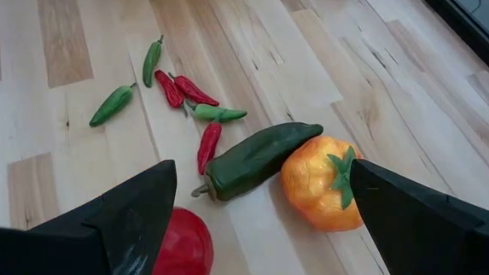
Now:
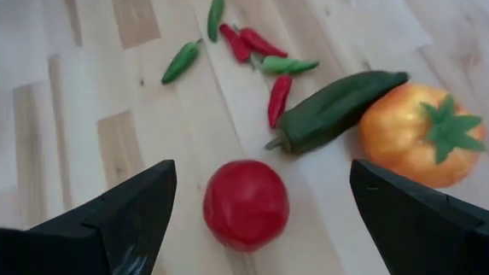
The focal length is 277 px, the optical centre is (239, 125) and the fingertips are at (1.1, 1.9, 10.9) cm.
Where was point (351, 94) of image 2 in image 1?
[274, 143]
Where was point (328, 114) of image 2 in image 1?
[255, 161]
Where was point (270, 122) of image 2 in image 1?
[199, 168]
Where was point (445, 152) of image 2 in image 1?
[349, 198]
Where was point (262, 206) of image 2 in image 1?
[184, 255]
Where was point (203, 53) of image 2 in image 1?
[136, 97]
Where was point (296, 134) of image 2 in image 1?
[223, 180]
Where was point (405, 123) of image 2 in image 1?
[317, 172]
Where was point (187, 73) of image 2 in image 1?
[118, 116]
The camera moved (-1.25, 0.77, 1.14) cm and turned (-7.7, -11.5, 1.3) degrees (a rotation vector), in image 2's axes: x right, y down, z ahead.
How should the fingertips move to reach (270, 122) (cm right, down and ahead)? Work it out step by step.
In image 1: (199, 168)
Lens distortion: small
Corrected for the turn = (199, 168) rotated by (7.7, 11.5, -1.3) degrees = (256, 130)
Parallax in x = 256 − 270 = -14 px
Pixels from centre = 256 − 239 = 17 px
Depth = (focal length × move right − pixels from centre × move ahead) ÷ parallax = (277 × (-1.25) − 17 × 1.14) ÷ (-14) = (-346.25 − 19.38) ÷ (-14) = -365.63 ÷ (-14) = 26.1 cm
Right of the camera = (x − centre x) × depth ÷ focal length = (270 − 239) × 26.1 ÷ 277 = 2.9 cm
Down from the camera = (y − centre y) × depth ÷ focal length = (122 − 125) × 26.1 ÷ 277 = -0.3 cm
Offset = (right, down, depth) − fingertips = (2.9, -0.3, 26.1) − (1.1, 1.9, 10.9) = (1.8, -2.2, 15.2) cm
Between the fingers? no
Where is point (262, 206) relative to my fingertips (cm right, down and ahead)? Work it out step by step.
In image 1: (184, 255)
Lens distortion: small
Corrected for the turn = (184, 255) rotated by (7.7, 11.5, -1.3) degrees = (244, 211)
Parallax in x = 244 − 262 = -18 px
Pixels from centre = 244 − 239 = 5 px
Depth = (focal length × move right − pixels from centre × move ahead) ÷ parallax = (277 × (-1.25) − 5 × 1.14) ÷ (-18) = (-346.25 − 5.7) ÷ (-18) = -351.95 ÷ (-18) = 19.6 cm
Right of the camera = (x − centre x) × depth ÷ focal length = (262 − 239) × 19.6 ÷ 277 = 1.6 cm
Down from the camera = (y − centre y) × depth ÷ focal length = (206 − 125) × 19.6 ÷ 277 = 5.7 cm
Offset = (right, down, depth) − fingertips = (1.6, 5.7, 19.6) − (1.1, 1.9, 10.9) = (0.5, 3.8, 8.7) cm
Between the fingers? no
